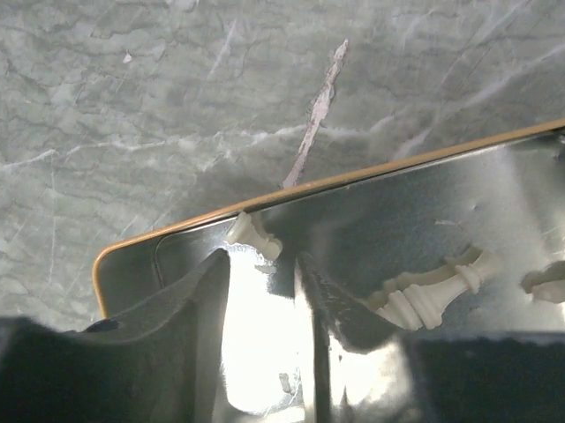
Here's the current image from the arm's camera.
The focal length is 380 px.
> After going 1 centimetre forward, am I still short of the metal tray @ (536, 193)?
yes
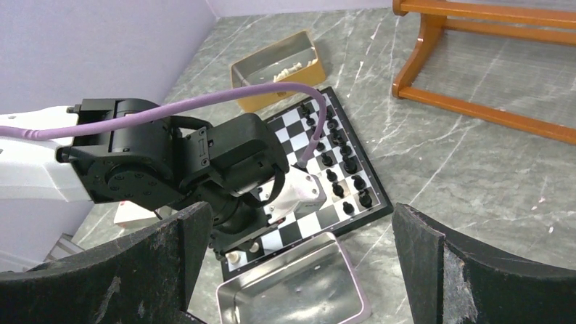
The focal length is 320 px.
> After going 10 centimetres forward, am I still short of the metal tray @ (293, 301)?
no
